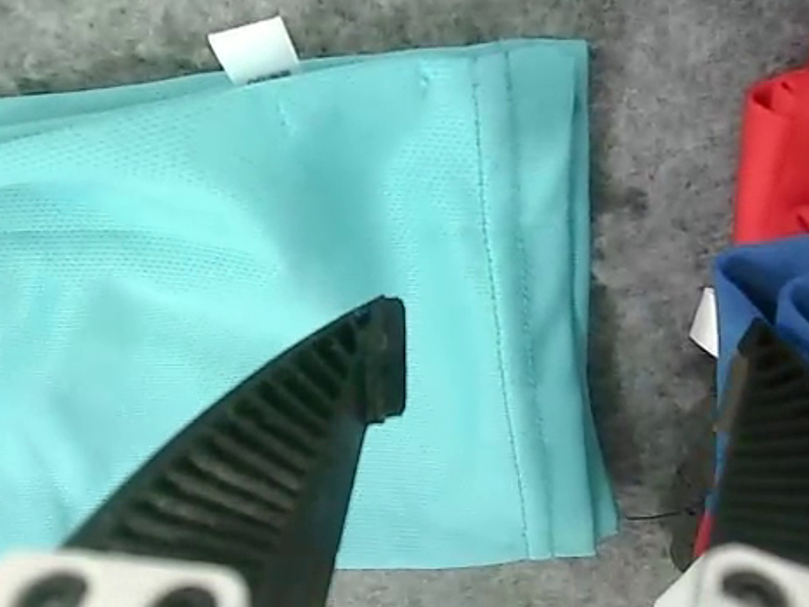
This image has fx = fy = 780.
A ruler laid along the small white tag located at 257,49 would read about 1.6 cm.
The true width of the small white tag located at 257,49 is 1.1 cm.
